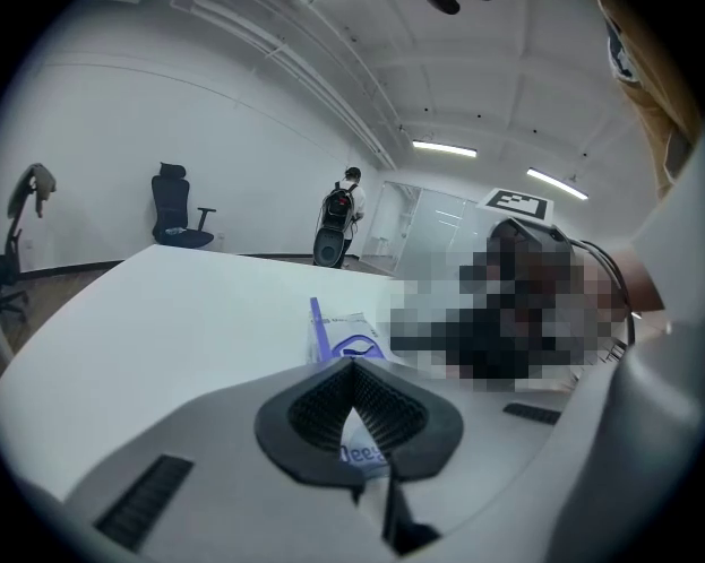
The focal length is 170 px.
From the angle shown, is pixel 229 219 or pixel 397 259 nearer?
pixel 229 219

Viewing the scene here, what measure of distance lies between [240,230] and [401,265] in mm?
3590

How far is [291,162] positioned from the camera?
2225 millimetres

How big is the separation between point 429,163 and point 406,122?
115.5 cm

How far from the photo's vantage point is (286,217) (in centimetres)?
266.3

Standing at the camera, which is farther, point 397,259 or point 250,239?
point 397,259

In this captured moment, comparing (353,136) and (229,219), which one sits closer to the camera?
(229,219)

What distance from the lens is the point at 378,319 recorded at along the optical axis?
1.213 feet

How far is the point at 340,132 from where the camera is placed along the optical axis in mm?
2615

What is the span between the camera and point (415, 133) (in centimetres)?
309.0

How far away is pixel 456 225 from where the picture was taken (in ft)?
11.373

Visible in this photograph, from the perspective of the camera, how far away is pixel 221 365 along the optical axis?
0.474ft

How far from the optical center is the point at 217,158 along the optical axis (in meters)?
1.413

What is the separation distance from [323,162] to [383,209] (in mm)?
2180

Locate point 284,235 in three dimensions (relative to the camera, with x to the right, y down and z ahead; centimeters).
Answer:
(-118.6, -80.0, 279.9)

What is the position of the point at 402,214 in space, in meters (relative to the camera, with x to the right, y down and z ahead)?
(1.287, -1.737, 4.124)

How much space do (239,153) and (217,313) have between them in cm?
246.7

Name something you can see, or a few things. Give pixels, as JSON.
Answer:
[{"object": "office chair", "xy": [178, 211]}, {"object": "person", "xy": [344, 211]}, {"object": "pack", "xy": [357, 337]}, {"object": "lid", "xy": [319, 331]}]
